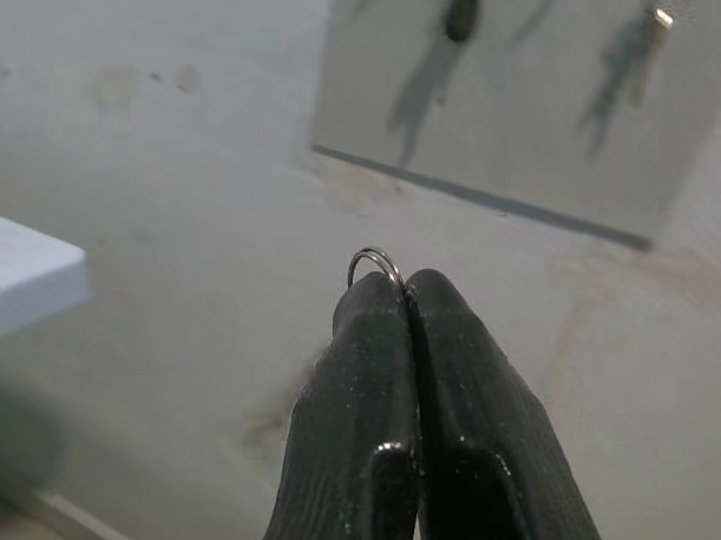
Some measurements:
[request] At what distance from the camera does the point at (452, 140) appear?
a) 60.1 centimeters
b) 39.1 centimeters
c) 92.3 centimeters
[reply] b
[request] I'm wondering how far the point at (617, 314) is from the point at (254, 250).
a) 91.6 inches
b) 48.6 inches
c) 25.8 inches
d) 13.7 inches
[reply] d
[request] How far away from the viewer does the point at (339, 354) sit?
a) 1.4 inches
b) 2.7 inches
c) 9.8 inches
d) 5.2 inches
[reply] b
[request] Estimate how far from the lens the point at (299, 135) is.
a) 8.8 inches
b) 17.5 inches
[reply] b
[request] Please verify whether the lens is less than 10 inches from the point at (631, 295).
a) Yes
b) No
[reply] b
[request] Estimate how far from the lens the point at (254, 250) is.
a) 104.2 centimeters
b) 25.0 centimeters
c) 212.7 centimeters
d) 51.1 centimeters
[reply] d
